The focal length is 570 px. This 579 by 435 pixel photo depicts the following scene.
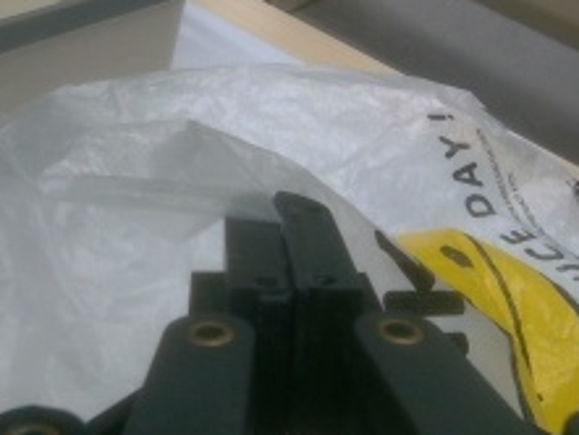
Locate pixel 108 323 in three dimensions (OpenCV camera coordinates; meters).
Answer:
(-0.079, 0.046, 0.242)

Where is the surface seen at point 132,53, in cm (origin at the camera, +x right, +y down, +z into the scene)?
(-9.3, -9.7, 32.6)

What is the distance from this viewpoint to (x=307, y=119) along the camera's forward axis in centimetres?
26.0

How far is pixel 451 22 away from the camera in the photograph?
7.249 ft

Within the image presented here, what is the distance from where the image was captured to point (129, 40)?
31.6 centimetres

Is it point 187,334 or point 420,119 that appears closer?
point 187,334

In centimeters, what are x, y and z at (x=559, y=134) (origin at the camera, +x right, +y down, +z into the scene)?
(82.0, -25.6, 185.1)

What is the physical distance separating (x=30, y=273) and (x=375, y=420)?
0.219 metres

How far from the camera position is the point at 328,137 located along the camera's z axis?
0.861 ft

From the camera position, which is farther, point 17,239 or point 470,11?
point 470,11

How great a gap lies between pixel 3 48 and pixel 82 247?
0.324 ft

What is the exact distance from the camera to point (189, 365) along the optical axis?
6.5 centimetres

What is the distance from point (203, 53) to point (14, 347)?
26.9 cm

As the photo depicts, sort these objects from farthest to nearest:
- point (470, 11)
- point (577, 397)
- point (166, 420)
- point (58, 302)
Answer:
1. point (470, 11)
2. point (58, 302)
3. point (577, 397)
4. point (166, 420)

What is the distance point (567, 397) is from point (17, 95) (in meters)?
0.269

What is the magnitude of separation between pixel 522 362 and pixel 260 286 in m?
0.159

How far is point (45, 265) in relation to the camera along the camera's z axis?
248 millimetres

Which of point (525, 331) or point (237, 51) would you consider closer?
point (525, 331)

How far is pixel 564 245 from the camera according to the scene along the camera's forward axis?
27.7cm

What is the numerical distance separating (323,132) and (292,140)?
16 millimetres

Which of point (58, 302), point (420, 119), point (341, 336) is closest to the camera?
point (341, 336)

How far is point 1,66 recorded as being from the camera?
0.830ft

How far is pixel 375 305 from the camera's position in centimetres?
8.3
